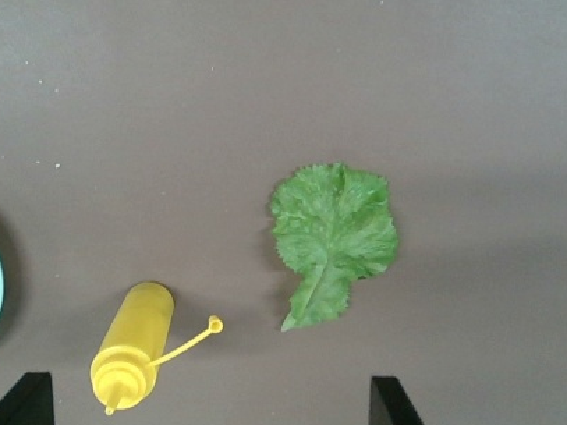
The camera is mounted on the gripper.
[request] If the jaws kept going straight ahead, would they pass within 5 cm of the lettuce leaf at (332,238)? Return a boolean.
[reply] false
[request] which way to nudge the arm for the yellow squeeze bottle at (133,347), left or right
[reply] left
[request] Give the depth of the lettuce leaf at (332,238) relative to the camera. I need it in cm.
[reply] 50.0 cm
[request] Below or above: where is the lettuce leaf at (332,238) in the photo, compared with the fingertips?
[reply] above
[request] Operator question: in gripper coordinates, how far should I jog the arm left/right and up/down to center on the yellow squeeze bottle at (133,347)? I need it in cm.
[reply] left: 7.4 cm and down: 8.0 cm
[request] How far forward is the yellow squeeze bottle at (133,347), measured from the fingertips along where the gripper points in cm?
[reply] 22.0 cm
